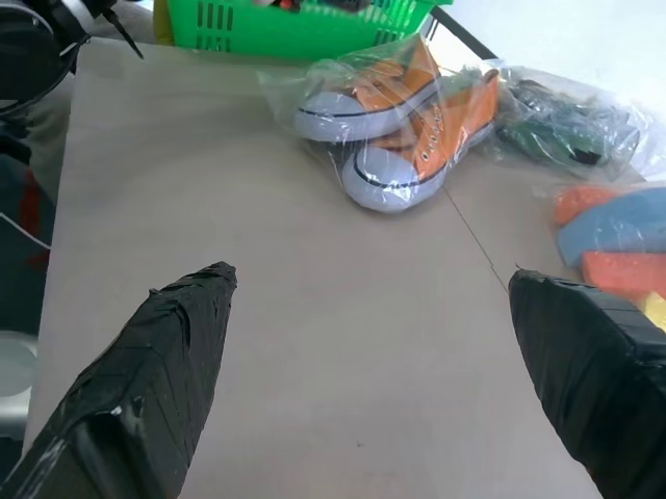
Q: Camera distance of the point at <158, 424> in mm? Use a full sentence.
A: The distance between the lens and the point at <158, 424> is 61 mm.
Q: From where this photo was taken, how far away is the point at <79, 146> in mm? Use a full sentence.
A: In camera coordinates, the point at <79, 146> has a depth of 353 mm.
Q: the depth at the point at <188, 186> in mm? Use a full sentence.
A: From the look of it, the point at <188, 186> is 354 mm from the camera.
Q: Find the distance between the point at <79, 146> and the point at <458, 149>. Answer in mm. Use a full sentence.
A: The point at <79, 146> and the point at <458, 149> sit about 368 mm from each other.
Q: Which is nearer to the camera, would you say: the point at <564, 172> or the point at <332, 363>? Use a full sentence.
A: Weighing the point at <564, 172> against the point at <332, 363> for camera distance, the nearer is the point at <332, 363>.
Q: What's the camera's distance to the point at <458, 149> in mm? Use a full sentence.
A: The point at <458, 149> appears at a camera distance of 443 mm.
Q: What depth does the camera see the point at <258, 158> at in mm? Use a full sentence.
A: In this image, the depth of the point at <258, 158> is roughly 397 mm.
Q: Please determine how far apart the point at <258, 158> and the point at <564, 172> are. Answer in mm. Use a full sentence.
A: From the point at <258, 158> to the point at <564, 172> it is 382 mm.
